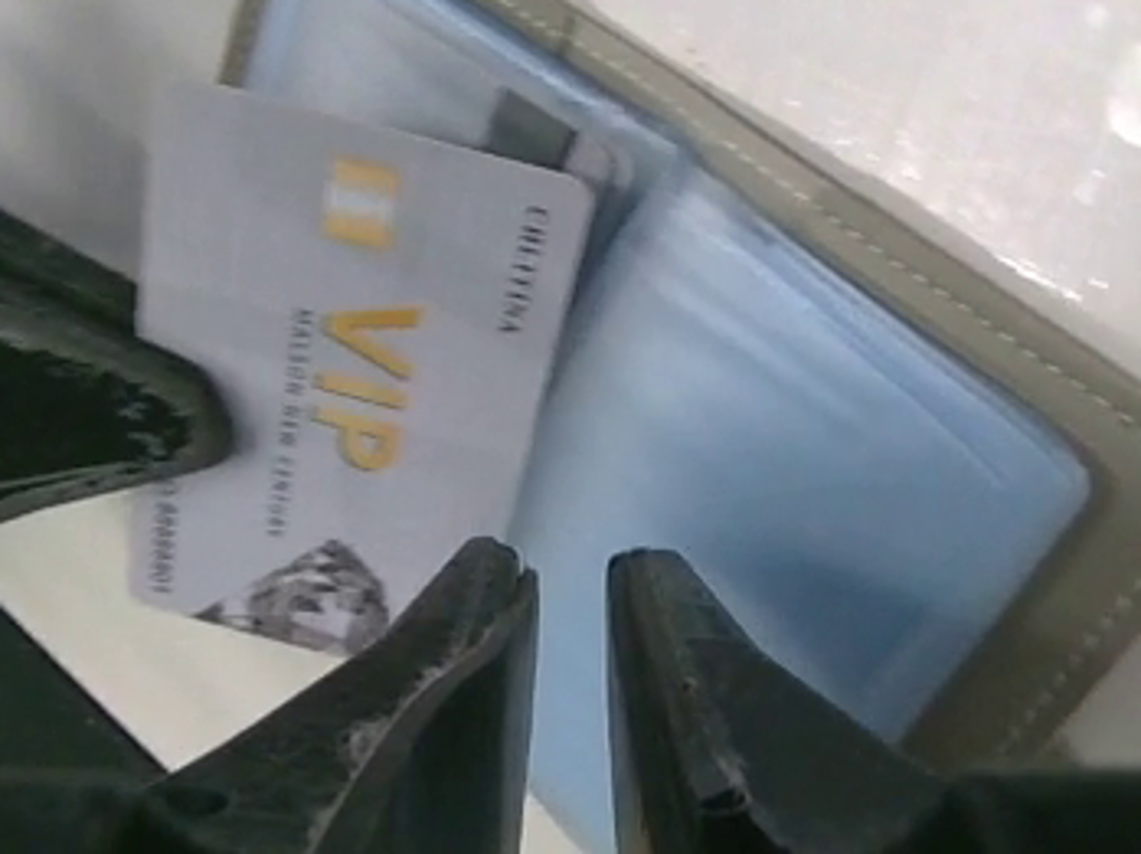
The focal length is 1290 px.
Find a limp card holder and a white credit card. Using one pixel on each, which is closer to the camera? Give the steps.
Limp card holder: at (920, 489), depth ≈ 14.7 cm
White credit card: at (371, 283), depth ≈ 17.0 cm
Comparison: 14.7 < 17.0
Closer: limp card holder
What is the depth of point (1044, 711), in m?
0.154
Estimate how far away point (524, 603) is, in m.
0.124
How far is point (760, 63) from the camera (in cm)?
15.9
